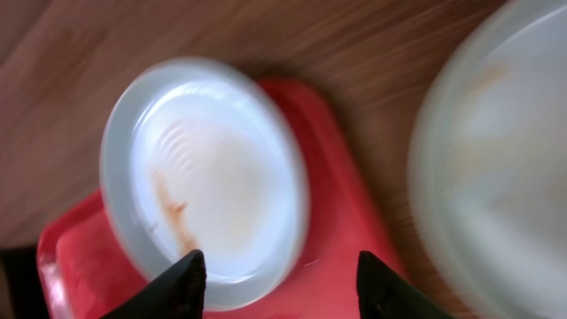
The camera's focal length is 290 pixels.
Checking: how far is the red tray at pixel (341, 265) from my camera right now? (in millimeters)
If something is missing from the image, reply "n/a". 191 mm.
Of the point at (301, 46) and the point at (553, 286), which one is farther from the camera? The point at (301, 46).
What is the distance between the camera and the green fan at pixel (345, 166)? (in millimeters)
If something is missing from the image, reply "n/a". n/a
